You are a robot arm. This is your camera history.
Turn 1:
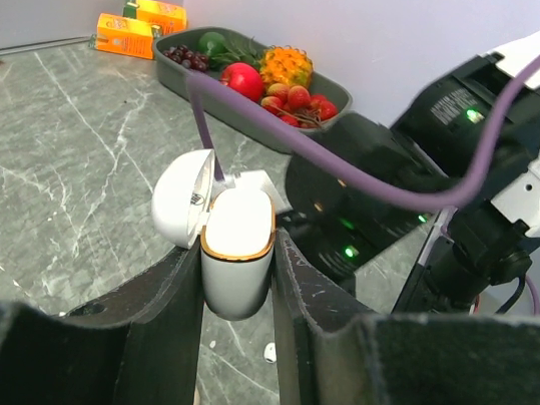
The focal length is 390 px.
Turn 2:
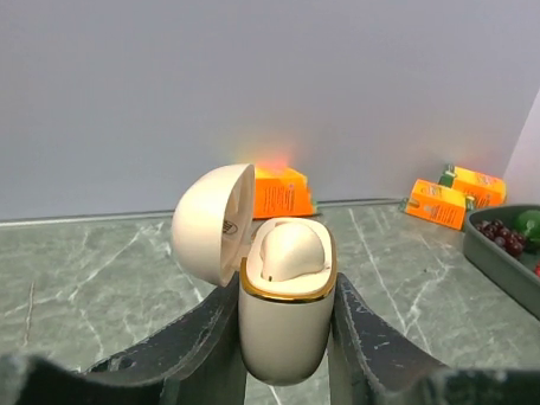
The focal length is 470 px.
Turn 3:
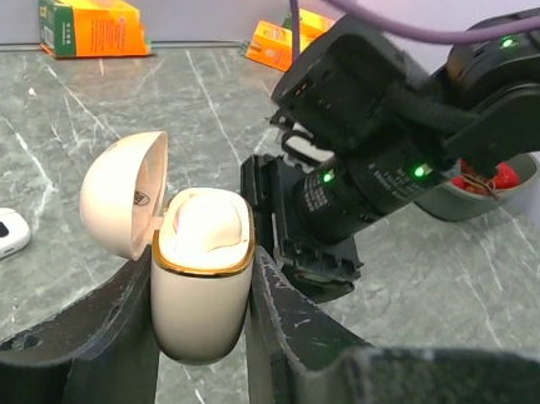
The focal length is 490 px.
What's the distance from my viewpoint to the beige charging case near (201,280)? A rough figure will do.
That's 4 in.

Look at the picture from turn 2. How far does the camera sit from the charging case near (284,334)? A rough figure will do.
The charging case near (284,334) sits about 4 in away.

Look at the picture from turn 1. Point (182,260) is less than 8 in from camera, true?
yes

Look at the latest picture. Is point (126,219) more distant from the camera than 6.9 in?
no

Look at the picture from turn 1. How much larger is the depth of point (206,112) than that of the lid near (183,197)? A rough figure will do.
It's 22 in deeper.

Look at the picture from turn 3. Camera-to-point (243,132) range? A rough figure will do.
Looks like 27 in.

